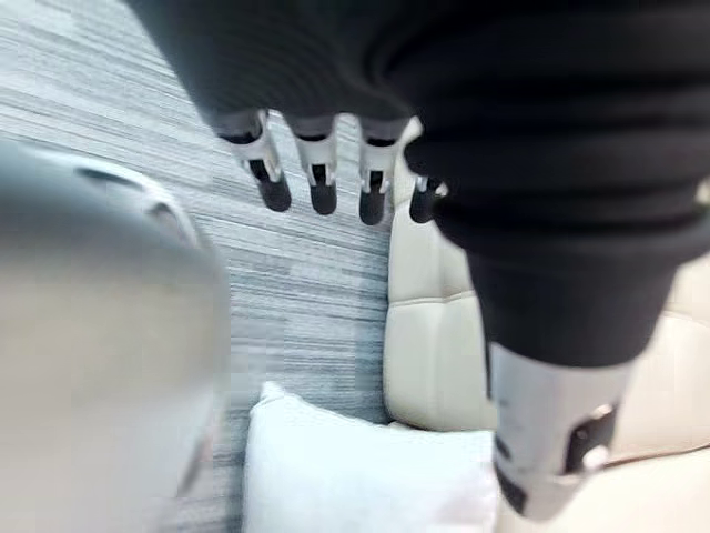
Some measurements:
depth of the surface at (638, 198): 5 cm
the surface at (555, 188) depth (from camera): 5 cm
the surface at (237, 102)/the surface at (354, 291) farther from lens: the surface at (354, 291)
